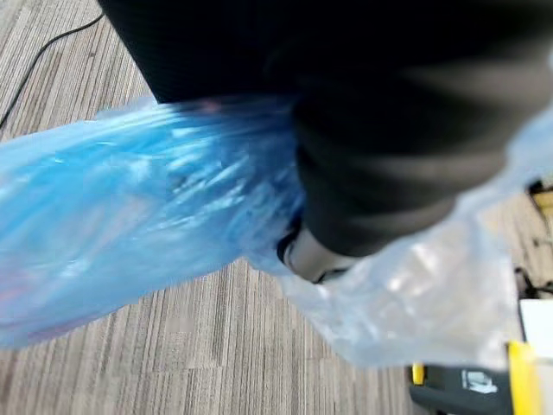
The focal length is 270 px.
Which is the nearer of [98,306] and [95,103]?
[98,306]

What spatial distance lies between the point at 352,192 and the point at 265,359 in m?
0.77

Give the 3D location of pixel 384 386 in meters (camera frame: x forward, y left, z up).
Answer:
(1.098, -0.413, -0.663)

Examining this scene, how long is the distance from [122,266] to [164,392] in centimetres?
60.3

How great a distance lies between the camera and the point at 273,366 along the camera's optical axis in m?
0.75

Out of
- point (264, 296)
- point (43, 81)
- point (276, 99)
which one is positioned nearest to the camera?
point (276, 99)

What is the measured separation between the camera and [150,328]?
0.56 meters

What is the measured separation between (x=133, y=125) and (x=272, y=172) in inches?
1.88

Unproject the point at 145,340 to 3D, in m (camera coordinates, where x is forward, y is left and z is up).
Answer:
(0.554, 0.279, -0.239)

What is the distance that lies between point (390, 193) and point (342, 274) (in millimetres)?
55

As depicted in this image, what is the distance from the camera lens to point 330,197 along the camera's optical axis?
0.07 meters

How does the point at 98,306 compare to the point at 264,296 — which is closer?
the point at 98,306

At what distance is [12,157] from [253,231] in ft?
0.28

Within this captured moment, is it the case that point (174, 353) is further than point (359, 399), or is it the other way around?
point (359, 399)

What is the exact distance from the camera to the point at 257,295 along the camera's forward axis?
748 mm

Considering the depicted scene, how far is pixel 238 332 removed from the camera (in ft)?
2.29

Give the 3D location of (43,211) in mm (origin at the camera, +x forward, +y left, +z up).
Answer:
(88, 78, 4)

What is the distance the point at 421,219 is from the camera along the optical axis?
0.237 feet

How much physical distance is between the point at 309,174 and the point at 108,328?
0.59 m

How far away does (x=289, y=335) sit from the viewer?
80.3 cm

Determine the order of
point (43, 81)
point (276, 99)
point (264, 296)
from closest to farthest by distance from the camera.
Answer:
point (276, 99)
point (43, 81)
point (264, 296)

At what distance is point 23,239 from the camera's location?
3.51 inches

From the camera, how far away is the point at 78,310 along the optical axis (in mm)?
109
